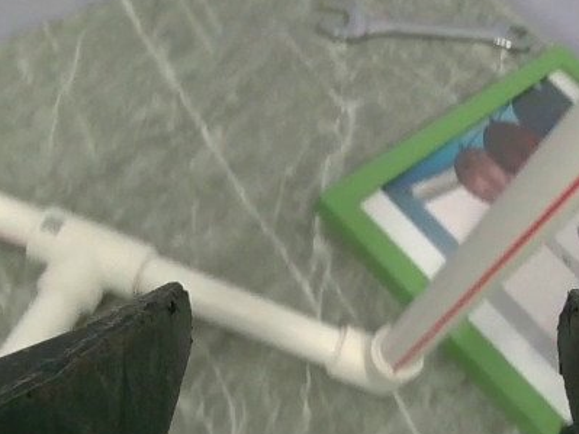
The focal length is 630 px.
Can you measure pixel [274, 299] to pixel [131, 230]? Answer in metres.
roughly 0.104 metres
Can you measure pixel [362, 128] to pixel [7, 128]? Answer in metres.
roughly 0.254 metres
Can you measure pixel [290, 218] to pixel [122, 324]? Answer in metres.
roughly 0.340 metres
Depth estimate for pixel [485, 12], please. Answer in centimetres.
roughly 63.5 centimetres
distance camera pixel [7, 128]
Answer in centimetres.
roughly 45.8 centimetres
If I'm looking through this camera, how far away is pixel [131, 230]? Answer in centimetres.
roughly 43.3 centimetres
